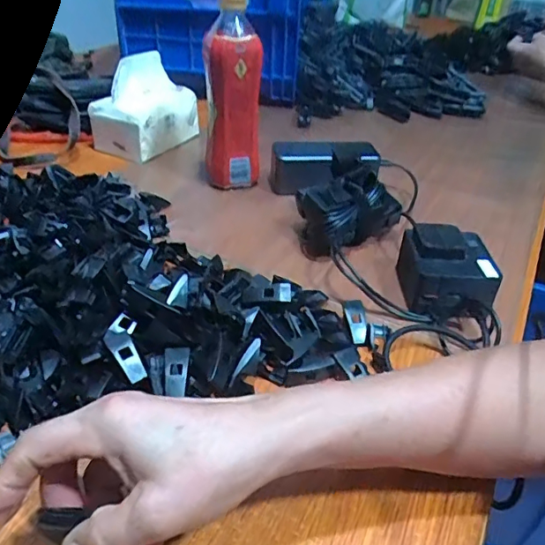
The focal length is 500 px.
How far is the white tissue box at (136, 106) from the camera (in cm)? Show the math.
Edge pixels: (143, 52), (143, 162)
True span ≈ 15.5 cm
Apparent span = 162 − 52 = 110 px
Depth = focal length × true span ÷ apparent span = 500 × 15.5 ÷ 110 = 70.5 cm
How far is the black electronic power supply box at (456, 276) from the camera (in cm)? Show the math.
Edge pixels: (395, 272), (501, 272)
True span ≈ 9.5 cm
Apparent span = 501 − 395 = 106 px
Depth = focal length × true span ÷ apparent span = 500 × 9.5 ÷ 106 = 44.8 cm
